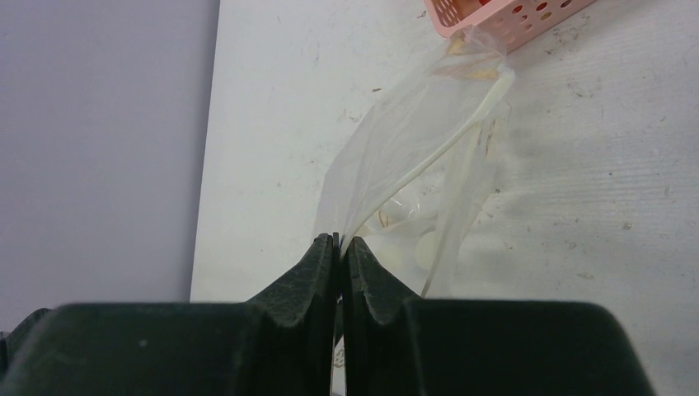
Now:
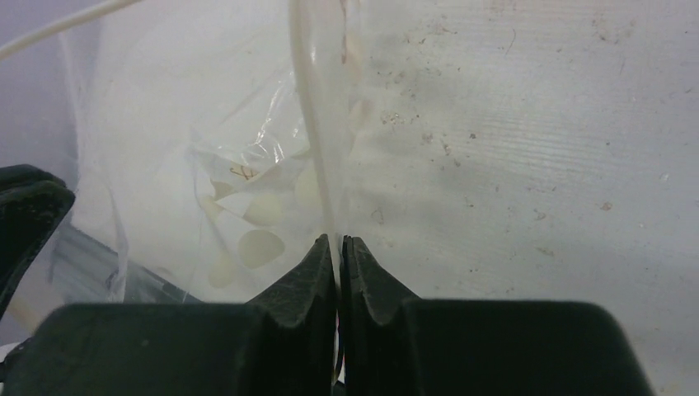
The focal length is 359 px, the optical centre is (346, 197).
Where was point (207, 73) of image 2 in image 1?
[282, 184]
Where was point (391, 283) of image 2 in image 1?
on the gripper
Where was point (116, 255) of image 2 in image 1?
hidden
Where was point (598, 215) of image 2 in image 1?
[621, 235]
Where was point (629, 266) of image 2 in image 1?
[665, 275]
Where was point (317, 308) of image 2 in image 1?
on the gripper
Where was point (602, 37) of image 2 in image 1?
[578, 94]
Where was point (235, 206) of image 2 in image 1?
hidden
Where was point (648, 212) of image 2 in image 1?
[665, 224]
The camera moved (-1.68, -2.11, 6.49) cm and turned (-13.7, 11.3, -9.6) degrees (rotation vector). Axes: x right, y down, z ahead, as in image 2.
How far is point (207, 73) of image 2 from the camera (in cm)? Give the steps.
Match in image 1: (282, 184)
Lens distortion: small
Corrected for the turn = (282, 184) rotated by (13.7, -11.3, 9.6) degrees = (212, 74)
Disparity in x = 212 - 207 = 5 px, too small to triangulate
Depth ≈ 39.4 cm
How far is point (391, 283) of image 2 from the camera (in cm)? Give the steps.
Match in image 1: it moves with the camera, so can't triangulate
Depth ≈ 9.3 cm
